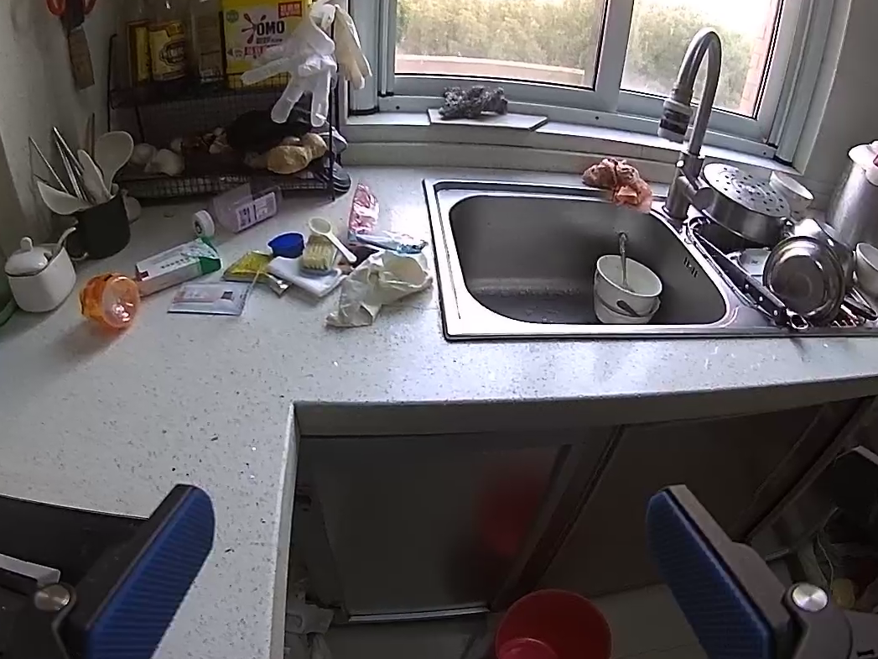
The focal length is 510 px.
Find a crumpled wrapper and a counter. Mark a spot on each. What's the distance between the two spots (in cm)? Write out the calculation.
Crumpled wrapper: at (380, 288), depth ≈ 57.4 cm
Counter: at (149, 393), depth ≈ 46.3 cm
Difference across the image ≈ 25.4 cm
Depth difference = 57.4 − 46.3 = 11.1 cm
Straight-line distance = √(difference across the image² + depth difference²) = √(25.4² + 11.1²) = 27.7 cm
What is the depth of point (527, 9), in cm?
83.7
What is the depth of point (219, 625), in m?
0.30
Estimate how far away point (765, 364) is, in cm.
53.8
